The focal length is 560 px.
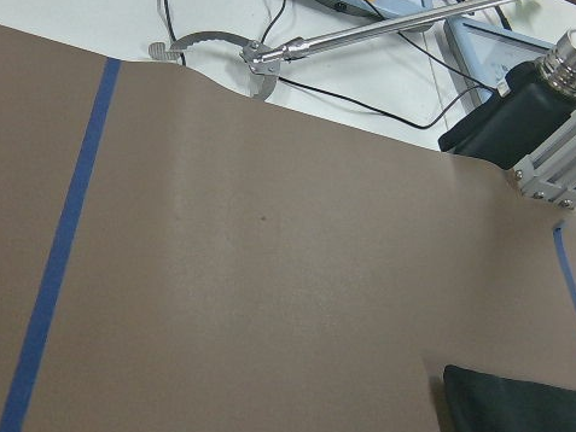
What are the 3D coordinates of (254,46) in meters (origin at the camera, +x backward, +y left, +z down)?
(-0.623, 0.038, -0.190)

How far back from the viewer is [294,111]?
1.510 feet

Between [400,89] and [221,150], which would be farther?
[400,89]

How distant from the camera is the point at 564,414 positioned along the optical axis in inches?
15.36

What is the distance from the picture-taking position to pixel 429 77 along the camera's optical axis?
2.518 feet

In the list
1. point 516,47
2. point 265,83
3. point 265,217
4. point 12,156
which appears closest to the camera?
point 12,156

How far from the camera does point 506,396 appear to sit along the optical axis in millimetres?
377

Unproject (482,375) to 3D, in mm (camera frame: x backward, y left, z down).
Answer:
(-379, -131, 108)

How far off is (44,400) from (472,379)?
259 mm

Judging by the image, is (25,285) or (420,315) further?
(420,315)

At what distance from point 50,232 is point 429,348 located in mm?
251

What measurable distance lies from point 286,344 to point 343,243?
0.093 m

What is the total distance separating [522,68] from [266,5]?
359 mm

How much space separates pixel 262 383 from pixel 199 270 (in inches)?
3.03

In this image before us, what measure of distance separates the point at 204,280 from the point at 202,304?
0.016 m

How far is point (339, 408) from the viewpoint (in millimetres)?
333

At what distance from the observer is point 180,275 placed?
1.119 feet

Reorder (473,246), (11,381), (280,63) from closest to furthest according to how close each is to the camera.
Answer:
(11,381), (473,246), (280,63)

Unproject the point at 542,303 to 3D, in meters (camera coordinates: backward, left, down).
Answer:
(-0.446, -0.203, 0.070)

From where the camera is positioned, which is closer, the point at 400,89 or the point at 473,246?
the point at 473,246

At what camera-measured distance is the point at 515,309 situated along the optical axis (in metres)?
0.431

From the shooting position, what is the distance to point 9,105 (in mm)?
361

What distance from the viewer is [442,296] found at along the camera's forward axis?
412 millimetres
